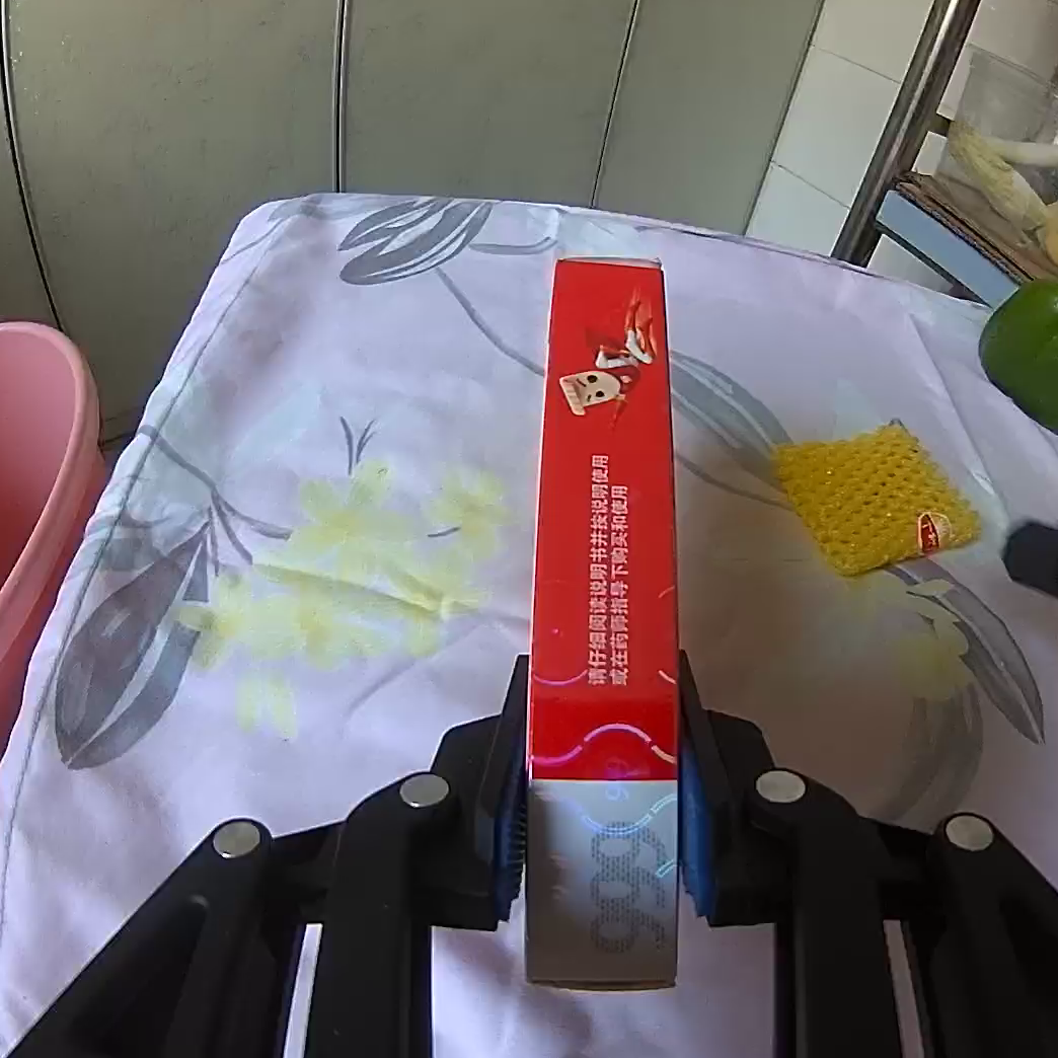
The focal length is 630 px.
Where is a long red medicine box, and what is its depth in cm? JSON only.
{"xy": [605, 708], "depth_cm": 9.2}
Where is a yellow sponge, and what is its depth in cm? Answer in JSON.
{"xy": [875, 503], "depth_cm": 21.3}
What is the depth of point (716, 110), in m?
0.852
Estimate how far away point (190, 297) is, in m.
0.631
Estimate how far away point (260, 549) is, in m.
0.163
